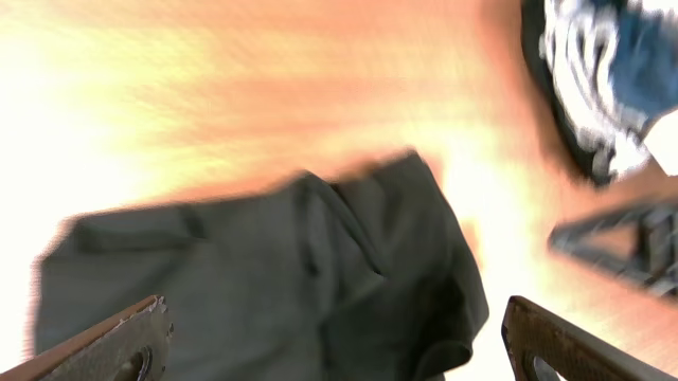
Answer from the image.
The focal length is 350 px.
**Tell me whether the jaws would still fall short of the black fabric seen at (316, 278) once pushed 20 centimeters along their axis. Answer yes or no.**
no

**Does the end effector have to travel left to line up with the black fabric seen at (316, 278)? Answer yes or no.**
yes

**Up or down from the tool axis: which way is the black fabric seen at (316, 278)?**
down

